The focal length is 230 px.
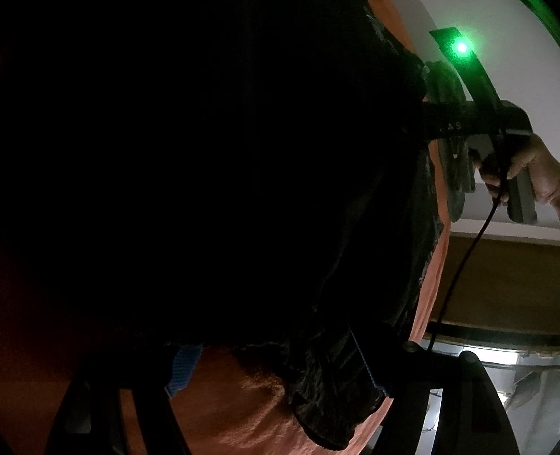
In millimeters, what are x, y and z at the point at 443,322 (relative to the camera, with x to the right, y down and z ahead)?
(884, 501, 902)

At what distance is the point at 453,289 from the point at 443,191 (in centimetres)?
77.1

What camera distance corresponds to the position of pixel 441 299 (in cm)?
96.2

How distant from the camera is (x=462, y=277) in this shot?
36.74 inches

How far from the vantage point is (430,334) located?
3.159 ft

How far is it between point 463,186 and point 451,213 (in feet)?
0.372

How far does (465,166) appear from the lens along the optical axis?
47.9cm

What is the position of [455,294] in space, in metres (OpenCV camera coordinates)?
(0.961, 0.352, 0.918)

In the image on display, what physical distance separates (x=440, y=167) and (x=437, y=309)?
2.863 ft

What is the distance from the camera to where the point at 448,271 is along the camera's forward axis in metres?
0.998

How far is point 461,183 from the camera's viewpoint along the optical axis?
51.5 cm

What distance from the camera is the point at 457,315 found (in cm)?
86.3

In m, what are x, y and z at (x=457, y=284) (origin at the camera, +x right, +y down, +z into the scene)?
(0.980, 0.302, 0.936)

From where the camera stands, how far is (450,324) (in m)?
0.882

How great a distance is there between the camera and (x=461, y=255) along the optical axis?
3.214ft
